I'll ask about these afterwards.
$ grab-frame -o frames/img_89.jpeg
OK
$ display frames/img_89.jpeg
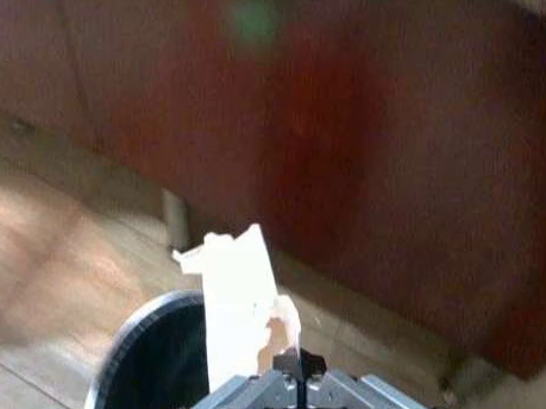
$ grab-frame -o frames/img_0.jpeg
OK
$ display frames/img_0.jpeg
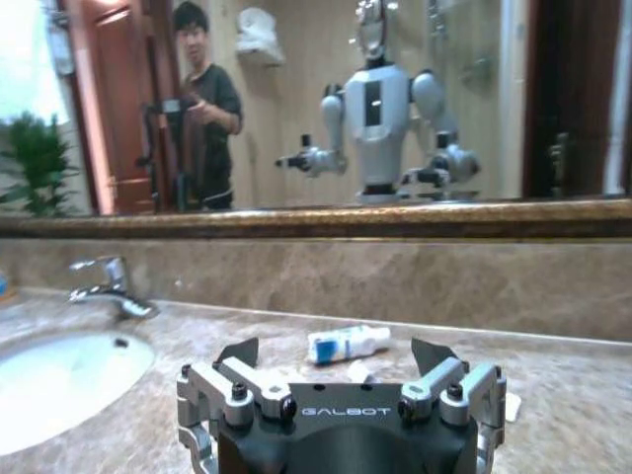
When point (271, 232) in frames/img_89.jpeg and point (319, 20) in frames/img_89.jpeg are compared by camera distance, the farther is point (271, 232) in frames/img_89.jpeg.
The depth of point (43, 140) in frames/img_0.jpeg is 121 cm.
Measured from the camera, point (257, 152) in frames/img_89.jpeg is 54 cm away.
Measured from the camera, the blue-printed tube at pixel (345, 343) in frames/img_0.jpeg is 54 cm away.
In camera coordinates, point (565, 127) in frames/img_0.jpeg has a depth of 135 cm.
